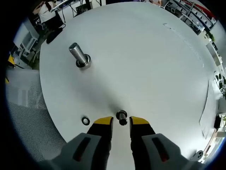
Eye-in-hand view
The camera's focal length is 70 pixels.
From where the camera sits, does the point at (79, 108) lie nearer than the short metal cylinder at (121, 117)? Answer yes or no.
No

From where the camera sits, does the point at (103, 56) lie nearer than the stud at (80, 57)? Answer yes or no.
No

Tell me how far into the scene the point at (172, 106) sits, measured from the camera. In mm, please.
Roughly 138 mm

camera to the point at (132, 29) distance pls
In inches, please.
Roughly 7.9 in

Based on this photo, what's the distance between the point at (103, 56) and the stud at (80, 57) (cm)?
Roughly 6.2 cm

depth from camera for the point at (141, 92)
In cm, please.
Roughly 14.7 cm

